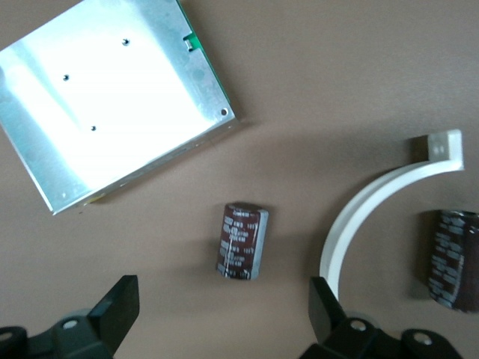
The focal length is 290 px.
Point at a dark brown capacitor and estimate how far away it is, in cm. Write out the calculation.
Position in the image: (243, 241)
Edge pixels: (220, 238), (263, 244)
Size in the image = √((263 − 220)² + (244 − 238)²) = 43 px
Physical size ≈ 2.9 cm
Distance from the camera = focal length × physical size / size in the image = 290 × 2.9 / 43 = 19.6 cm
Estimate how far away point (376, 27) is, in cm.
19.3
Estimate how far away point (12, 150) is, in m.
0.216
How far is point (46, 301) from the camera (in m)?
0.229
